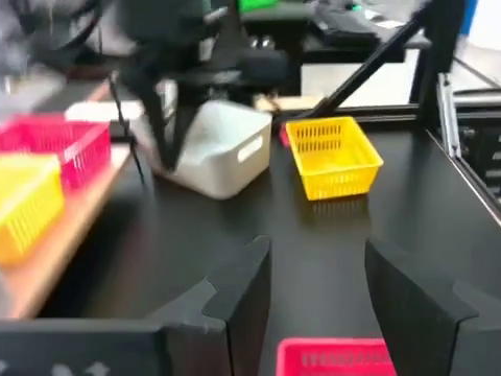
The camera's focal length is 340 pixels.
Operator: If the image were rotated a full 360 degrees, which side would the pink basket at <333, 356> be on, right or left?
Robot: right
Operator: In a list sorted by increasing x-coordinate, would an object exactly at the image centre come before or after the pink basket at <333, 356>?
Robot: before
